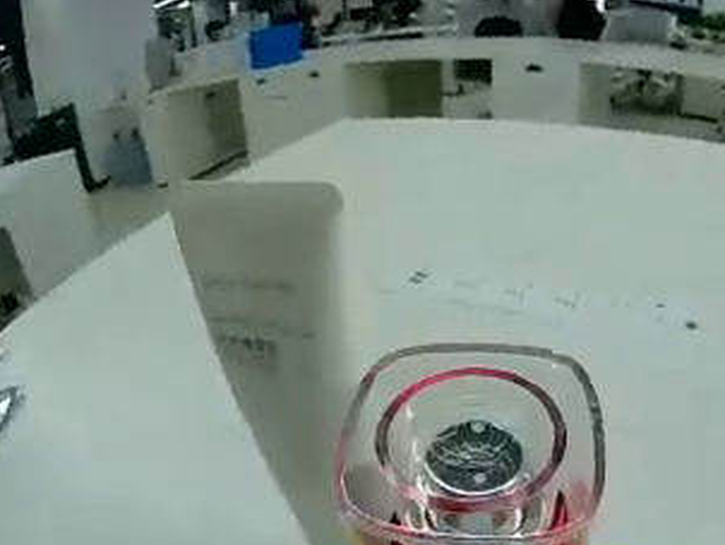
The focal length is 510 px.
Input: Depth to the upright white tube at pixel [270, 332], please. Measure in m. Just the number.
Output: 0.129
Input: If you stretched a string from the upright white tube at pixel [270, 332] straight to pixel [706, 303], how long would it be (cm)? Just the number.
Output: 35.0
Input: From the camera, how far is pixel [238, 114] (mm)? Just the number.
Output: 3814
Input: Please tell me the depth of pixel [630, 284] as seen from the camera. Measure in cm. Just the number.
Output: 36.7
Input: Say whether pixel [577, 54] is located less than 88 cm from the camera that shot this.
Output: no
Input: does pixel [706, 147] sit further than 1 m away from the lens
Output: no
